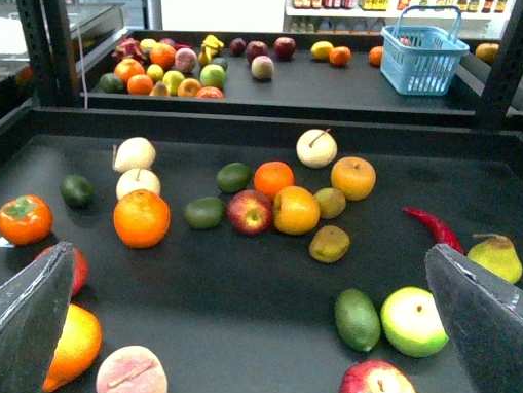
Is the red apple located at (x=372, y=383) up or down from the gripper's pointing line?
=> Down
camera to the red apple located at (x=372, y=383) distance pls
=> Around 43.9 cm
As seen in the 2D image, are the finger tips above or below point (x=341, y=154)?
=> Below
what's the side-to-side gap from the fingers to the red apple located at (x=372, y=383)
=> 16.3 cm to the right
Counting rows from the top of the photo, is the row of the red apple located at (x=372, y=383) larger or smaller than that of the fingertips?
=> Larger
